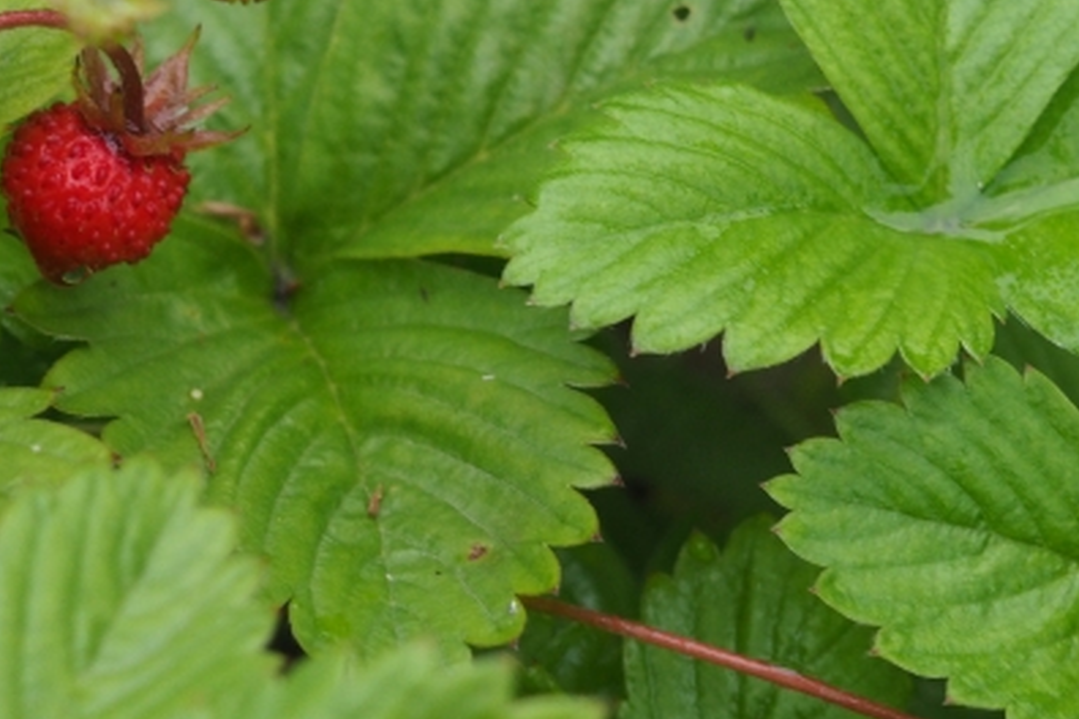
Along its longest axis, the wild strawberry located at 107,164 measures 1.8cm.
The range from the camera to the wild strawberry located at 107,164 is 17.5cm.
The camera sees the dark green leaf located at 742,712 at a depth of 18.9cm.
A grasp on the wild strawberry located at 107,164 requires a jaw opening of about 1.1cm.
